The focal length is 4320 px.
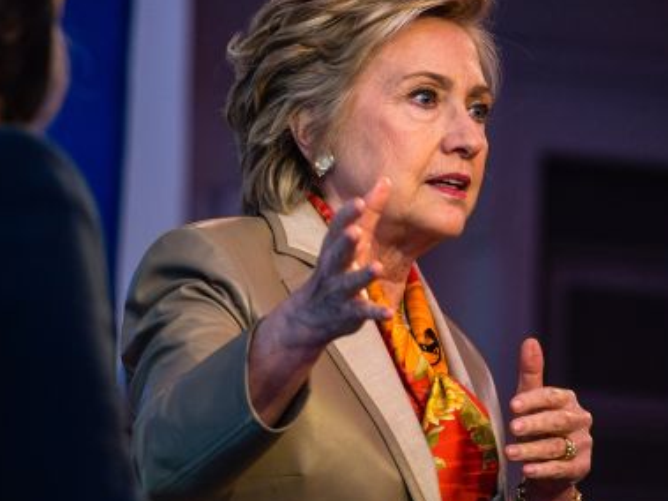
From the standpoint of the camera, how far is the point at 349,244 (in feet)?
12.6

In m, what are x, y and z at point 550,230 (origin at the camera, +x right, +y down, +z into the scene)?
(0.79, -0.07, 15.67)

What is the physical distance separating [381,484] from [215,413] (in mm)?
466

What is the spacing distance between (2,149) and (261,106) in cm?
228

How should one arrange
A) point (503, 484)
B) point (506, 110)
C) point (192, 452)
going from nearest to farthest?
point (192, 452)
point (503, 484)
point (506, 110)

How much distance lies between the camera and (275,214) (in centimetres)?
495

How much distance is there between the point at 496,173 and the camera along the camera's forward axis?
49.7 feet

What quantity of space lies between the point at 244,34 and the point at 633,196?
10.8 metres

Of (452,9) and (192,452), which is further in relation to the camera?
(452,9)

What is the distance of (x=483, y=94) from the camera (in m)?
5.14

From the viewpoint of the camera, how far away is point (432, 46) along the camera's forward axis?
504 cm

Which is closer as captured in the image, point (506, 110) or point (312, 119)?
point (312, 119)

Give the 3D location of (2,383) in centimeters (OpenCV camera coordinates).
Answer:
(-21, 8, 274)

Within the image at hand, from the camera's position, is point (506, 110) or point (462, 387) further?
point (506, 110)

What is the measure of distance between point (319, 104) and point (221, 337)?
2.20 feet

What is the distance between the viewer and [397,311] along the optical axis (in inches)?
196

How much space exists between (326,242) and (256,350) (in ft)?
0.51

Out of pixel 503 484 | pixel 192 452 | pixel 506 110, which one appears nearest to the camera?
pixel 192 452

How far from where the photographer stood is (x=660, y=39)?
1577 cm

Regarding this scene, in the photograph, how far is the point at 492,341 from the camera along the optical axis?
1512cm

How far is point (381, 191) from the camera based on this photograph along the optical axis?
4.07 metres

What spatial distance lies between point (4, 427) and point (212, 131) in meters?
11.9

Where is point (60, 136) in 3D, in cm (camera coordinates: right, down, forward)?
(-39, -16, 613)
